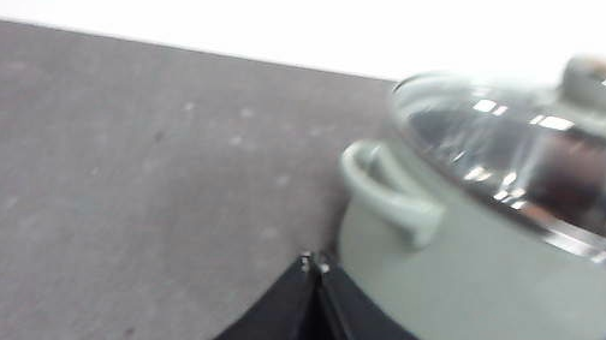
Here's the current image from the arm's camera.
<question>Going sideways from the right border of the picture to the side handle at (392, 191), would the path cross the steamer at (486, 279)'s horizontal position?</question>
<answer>yes</answer>
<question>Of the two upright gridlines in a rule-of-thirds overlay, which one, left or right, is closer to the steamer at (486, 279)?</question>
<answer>right</answer>
